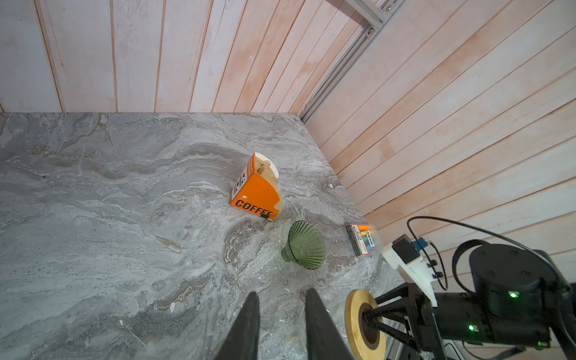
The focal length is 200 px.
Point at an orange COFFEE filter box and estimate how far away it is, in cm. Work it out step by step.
Pixel: (256, 195)
Endpoints: (252, 213), (271, 161)
Apparent size = √((271 − 252)² + (213 − 161)²) = 55 px
Actual size ≈ 12.1 cm
Distance from the camera = focal length × actual size / apparent size = 200 × 12.1 / 55 = 44.0 cm
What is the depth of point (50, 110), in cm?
34.8
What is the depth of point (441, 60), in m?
0.556
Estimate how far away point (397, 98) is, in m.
0.641
